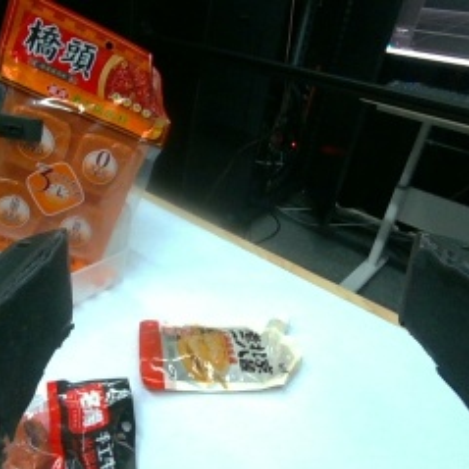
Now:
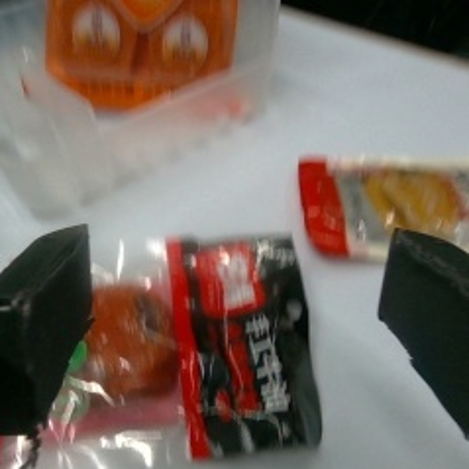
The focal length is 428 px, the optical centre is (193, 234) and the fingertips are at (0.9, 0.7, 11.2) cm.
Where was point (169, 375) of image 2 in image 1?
out of view
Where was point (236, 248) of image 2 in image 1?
[93, 387]
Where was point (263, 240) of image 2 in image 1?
[111, 382]
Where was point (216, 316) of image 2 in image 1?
[78, 432]
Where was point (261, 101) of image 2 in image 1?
[120, 274]
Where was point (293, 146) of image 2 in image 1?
[138, 308]
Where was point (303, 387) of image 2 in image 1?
out of view
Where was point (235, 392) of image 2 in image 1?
out of view
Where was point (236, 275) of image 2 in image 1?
[92, 404]
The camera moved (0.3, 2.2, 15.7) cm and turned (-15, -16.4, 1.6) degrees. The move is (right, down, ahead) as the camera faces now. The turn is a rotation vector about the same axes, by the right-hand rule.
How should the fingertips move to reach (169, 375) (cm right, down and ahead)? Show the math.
Match in image 1: out of view, so can't triangulate
Depth by eye ≈ 18.3 cm
Right of the camera = (x - centre x) * depth / focal length = (169 - 193) * 18.3 / 428 = -1.0 cm
Down from the camera = (y - centre y) * depth / focal length = (375 - 234) * 18.3 / 428 = 6.0 cm
Offset = (right, down, depth) - fingertips = (-1.0, 6.0, 18.3) - (0.9, 0.7, 11.2) = (-1.9, 5.3, 7.1) cm
Would closing now pinch that exact spot? no
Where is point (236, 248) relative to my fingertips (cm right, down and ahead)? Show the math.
Match in image 1: (93, 387)
Lens distortion: small
Corrected for the turn = (93, 387) rotated by (15, 16.4, -1.6) degrees = (222, 267)
Disparity in y = 267 - 248 = 19 px
Pixels from centre = 267 - 234 = 33 px
Depth = (focal length * move down - pixels from centre * move ahead) / disparity = (428 * 2.2 - 33 * 15.7) / 19 = (941.6 - 518.1) / 19 = 423.5 / 19 = 22.3 cm
Right of the camera = (x - centre x) * depth / focal length = (236 - 193) * 22.3 / 428 = 2.2 cm
Down from the camera = (y - centre y) * depth / focal length = (248 - 234) * 22.3 / 428 = 0.7 cm
Offset = (right, down, depth) - fingertips = (2.2, 0.7, 22.3) - (0.9, 0.7, 11.2) = (1.3, 0.0, 11.1) cm
Would closing now pinch that exact spot? no
